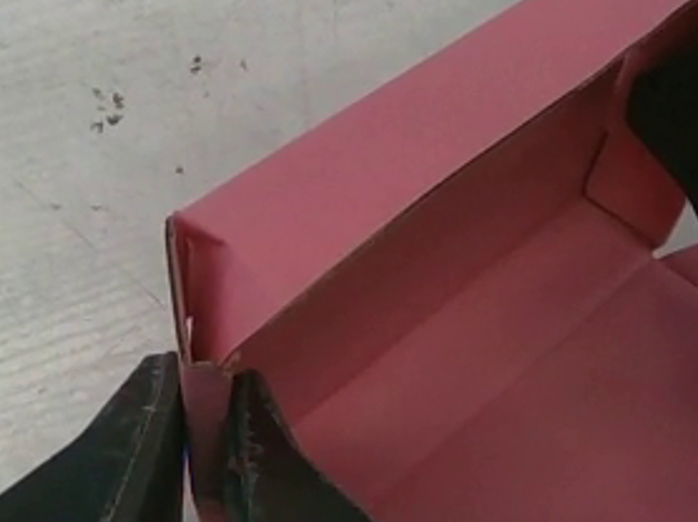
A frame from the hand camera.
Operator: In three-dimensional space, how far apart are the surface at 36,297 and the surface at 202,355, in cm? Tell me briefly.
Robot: distance from the surface at 36,297 to the surface at 202,355 is roughly 11.9 cm
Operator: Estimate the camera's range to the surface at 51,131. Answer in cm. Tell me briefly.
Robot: Seen from the camera, the surface at 51,131 lies at a depth of 23.8 cm.
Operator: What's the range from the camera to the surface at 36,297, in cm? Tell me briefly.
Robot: The range from the camera to the surface at 36,297 is 22.9 cm.
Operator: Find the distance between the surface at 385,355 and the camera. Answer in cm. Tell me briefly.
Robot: The range from the camera to the surface at 385,355 is 20.1 cm.
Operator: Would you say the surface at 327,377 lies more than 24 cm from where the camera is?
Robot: No.
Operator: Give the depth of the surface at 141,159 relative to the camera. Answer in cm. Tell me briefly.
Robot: The camera is separated from the surface at 141,159 by 24.2 cm.
